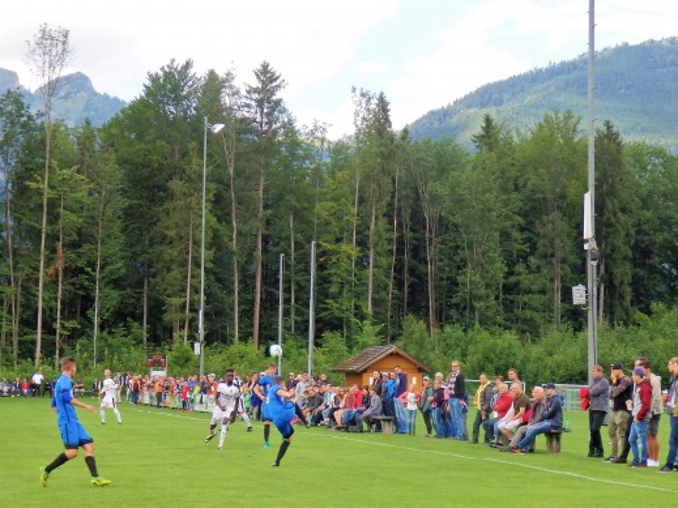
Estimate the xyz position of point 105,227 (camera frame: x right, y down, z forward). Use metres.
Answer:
(-17.36, -1.94, 78.38)

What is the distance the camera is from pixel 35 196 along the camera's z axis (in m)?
75.4

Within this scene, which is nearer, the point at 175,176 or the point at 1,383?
the point at 1,383

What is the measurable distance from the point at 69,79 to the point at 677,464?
56.1 metres

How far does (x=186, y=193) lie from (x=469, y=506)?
65.0 metres

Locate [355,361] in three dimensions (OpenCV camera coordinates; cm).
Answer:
(76, 480, 4735)

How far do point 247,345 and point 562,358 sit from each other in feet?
83.5

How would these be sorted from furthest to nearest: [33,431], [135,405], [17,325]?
[17,325], [135,405], [33,431]

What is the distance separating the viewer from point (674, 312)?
64140 millimetres

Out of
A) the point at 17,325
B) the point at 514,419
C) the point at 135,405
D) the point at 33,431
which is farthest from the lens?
the point at 17,325

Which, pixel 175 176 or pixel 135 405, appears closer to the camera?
pixel 135 405

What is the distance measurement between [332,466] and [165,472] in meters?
3.17

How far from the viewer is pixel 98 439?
27.3 meters

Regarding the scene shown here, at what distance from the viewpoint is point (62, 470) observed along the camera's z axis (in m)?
18.3

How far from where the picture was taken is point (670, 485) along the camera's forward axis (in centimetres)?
1619

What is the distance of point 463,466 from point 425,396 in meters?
11.1

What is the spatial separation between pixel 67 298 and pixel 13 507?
67420 millimetres

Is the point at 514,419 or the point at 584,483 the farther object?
the point at 514,419

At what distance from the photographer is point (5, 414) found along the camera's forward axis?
137 ft

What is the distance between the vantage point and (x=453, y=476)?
58.1 feet

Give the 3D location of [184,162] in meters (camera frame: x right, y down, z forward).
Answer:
(-11.48, -6.81, 78.67)

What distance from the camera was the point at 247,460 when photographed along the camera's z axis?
20.9 metres

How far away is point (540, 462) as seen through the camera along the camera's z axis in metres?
20.4
